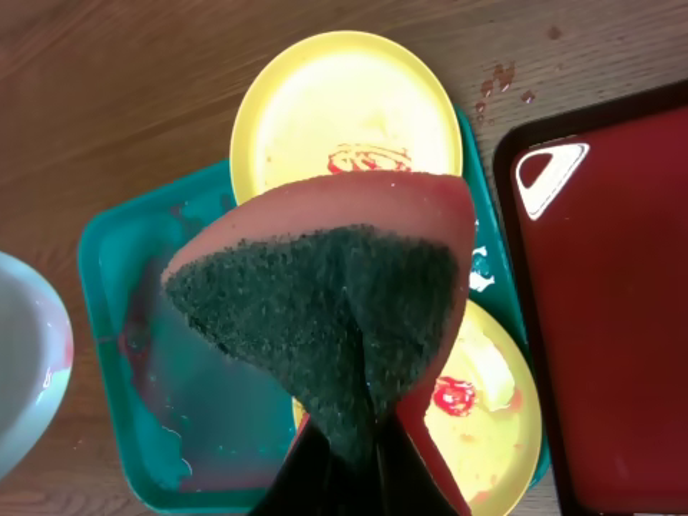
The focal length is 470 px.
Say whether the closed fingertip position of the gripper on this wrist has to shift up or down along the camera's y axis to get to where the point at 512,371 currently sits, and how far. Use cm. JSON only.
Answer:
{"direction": "down", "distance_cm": 4.3}

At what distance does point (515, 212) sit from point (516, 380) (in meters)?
0.114

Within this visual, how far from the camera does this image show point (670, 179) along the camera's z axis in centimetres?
28.1

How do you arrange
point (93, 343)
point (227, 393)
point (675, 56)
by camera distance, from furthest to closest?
1. point (93, 343)
2. point (227, 393)
3. point (675, 56)

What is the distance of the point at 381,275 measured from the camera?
3.03 inches

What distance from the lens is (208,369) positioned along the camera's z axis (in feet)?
1.443

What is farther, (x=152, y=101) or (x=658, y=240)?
(x=152, y=101)

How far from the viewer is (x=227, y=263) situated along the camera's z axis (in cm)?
8.1

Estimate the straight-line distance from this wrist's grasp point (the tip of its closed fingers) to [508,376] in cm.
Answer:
25.2

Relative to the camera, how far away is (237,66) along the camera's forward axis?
41.6 cm

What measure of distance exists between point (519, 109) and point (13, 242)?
57.4cm

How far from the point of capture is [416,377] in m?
0.082

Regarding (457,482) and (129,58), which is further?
(129,58)

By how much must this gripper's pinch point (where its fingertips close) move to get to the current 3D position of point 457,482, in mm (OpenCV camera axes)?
(80, 126, 236)

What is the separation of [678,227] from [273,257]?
29.9 centimetres

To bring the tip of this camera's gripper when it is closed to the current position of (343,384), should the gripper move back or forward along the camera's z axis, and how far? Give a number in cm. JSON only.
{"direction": "back", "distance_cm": 1.8}

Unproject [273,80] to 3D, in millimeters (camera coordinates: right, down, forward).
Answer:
(-54, -136, 356)

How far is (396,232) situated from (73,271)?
0.533m

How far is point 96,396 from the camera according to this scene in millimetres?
509

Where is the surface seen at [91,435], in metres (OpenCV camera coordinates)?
(-0.278, 0.195, 0.514)

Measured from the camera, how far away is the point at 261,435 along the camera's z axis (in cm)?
41.9

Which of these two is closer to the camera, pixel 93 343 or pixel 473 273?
pixel 473 273

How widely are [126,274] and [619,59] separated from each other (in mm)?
463

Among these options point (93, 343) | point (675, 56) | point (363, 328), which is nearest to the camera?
point (363, 328)

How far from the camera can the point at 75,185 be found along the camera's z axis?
1.667 feet

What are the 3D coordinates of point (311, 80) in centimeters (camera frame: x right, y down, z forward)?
(-2.4, -13.5, 35.4)

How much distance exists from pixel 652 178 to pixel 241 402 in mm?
367
